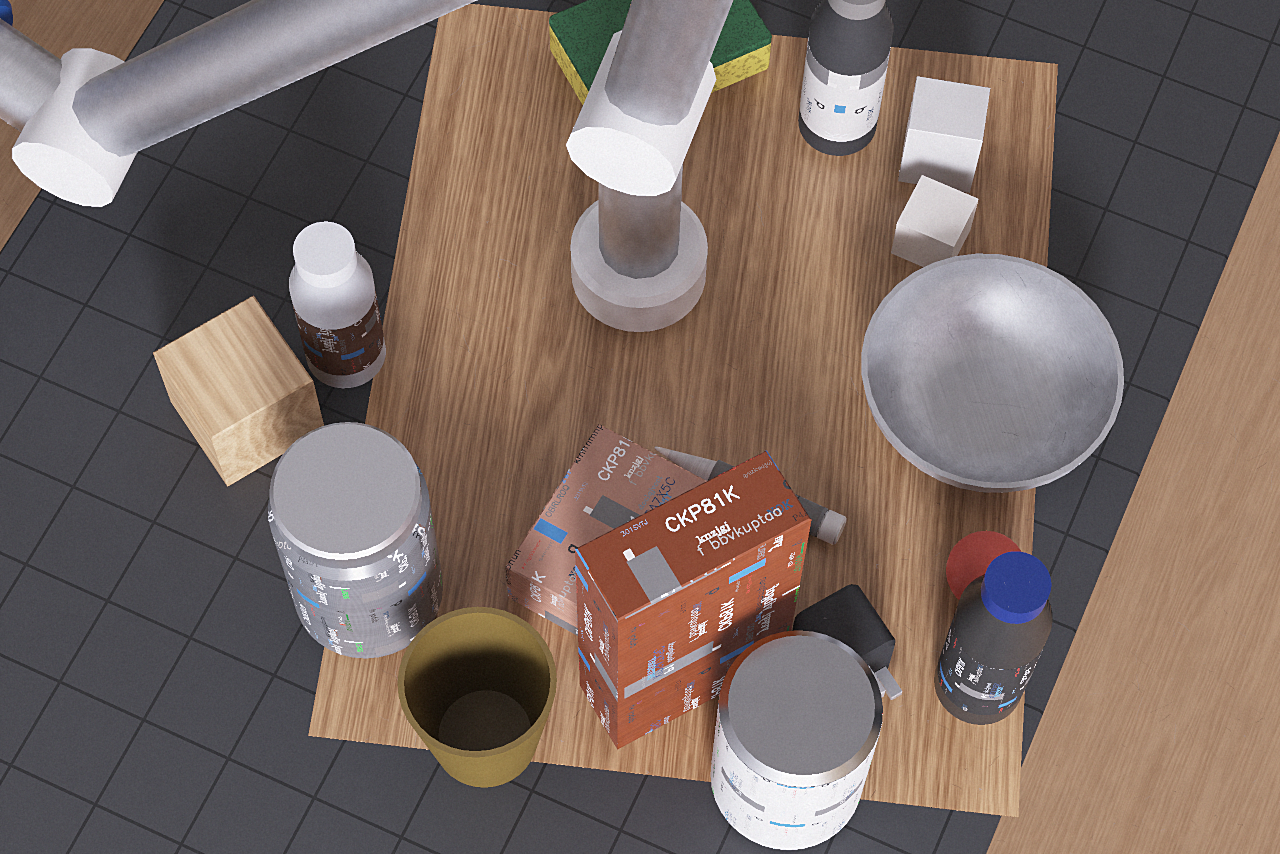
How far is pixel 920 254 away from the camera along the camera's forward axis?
133.1cm

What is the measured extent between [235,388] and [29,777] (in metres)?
0.214

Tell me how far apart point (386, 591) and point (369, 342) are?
0.164 m

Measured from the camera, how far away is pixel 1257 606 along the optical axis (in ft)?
7.461

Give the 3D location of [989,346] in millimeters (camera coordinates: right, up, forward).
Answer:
(184, 42, 1316)

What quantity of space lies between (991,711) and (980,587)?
9.9cm

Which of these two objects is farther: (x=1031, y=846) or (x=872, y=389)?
(x=1031, y=846)

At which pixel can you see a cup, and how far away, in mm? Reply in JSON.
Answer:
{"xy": [478, 693], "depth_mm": 1231}

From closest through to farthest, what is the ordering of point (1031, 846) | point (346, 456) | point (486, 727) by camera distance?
point (346, 456), point (486, 727), point (1031, 846)

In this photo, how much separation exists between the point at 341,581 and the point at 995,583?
0.297 metres

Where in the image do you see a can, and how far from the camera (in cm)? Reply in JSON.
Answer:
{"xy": [794, 739], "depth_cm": 111.1}

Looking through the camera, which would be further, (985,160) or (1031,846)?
(1031,846)

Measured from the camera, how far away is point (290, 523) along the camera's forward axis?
113.3cm

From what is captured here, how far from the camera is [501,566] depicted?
1264 millimetres

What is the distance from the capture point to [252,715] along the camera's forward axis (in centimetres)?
122.9

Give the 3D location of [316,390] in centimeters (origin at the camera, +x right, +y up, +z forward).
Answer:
(-16.9, 1.9, 130.6)

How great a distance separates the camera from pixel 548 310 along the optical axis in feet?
4.355

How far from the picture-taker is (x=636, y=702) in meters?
1.174

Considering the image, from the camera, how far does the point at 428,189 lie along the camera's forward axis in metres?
1.359
